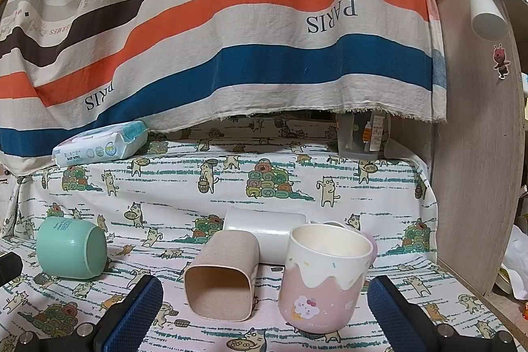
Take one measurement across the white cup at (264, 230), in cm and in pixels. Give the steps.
Real size ≈ 7.4 cm
Edges: (261, 263), (266, 211)
Size in pixels = √((266 - 261)² + (263 - 211)²) = 52 px
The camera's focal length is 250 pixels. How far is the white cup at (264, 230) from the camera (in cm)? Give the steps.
Depth = focal length · real size / size in pixels = 250 · 7.4 / 52 = 35.6 cm
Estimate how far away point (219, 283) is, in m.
0.290
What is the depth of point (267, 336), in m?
0.220
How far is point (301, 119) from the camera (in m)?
0.531
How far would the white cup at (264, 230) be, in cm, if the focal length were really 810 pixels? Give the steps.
Depth = focal length · real size / size in pixels = 810 · 7.4 / 52 = 115.3 cm
